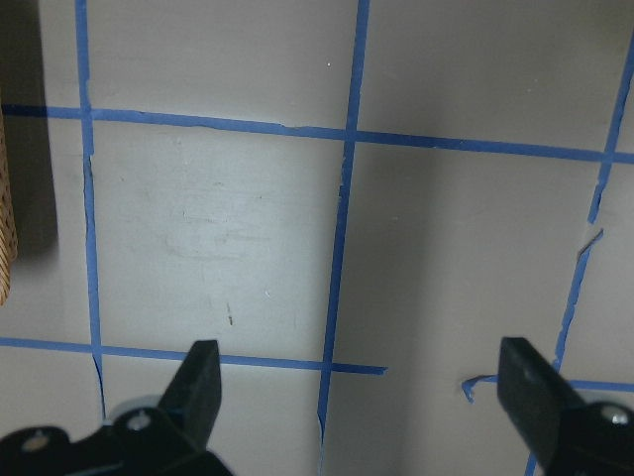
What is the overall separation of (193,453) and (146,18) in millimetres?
412

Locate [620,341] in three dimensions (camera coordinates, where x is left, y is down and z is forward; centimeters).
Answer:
(-30.6, 10.9, 47.9)

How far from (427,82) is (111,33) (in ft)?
0.920

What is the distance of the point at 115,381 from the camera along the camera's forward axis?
49.4 cm

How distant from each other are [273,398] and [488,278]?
258 millimetres

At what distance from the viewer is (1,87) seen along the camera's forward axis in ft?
1.361

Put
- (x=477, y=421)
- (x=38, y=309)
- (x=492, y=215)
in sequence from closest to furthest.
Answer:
(x=492, y=215)
(x=38, y=309)
(x=477, y=421)

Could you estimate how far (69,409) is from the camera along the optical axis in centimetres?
50.3

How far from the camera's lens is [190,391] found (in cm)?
11.4

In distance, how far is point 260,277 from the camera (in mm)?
463

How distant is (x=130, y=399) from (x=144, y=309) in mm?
108

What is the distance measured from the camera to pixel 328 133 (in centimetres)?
42.5

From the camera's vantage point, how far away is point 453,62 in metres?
0.408

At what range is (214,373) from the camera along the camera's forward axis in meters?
0.136

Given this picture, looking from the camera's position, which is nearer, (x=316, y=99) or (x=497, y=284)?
(x=316, y=99)

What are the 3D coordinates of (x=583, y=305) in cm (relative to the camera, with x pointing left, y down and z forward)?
(-26.2, 7.0, 46.8)

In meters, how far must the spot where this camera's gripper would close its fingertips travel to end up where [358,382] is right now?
0.355

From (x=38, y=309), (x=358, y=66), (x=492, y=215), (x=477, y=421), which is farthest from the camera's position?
(x=477, y=421)

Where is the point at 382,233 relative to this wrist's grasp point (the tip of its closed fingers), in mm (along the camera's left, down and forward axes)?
(-44, -41, 291)

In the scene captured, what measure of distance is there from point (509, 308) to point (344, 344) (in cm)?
17.2

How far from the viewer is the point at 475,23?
398 mm

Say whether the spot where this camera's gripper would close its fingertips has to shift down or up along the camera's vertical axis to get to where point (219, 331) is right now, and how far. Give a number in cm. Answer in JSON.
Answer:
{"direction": "down", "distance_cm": 6.0}

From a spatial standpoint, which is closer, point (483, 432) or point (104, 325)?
point (104, 325)

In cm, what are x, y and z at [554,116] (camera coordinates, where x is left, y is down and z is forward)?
(-20.7, -10.8, 41.9)

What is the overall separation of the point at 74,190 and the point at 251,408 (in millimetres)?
285

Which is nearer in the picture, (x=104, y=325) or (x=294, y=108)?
(x=294, y=108)

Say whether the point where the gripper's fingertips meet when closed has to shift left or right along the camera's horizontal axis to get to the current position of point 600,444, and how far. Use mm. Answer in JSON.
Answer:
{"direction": "right", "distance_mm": 42}
